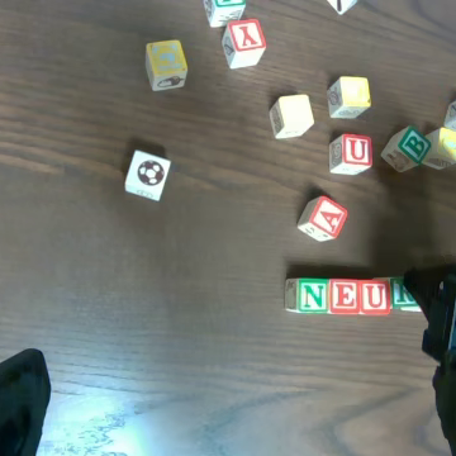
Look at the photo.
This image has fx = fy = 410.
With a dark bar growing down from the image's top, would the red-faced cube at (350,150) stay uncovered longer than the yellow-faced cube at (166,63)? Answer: Yes
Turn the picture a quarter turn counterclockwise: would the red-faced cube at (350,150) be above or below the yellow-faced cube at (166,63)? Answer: Above
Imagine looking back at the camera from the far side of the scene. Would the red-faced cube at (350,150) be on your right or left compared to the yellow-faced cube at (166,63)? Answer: Left
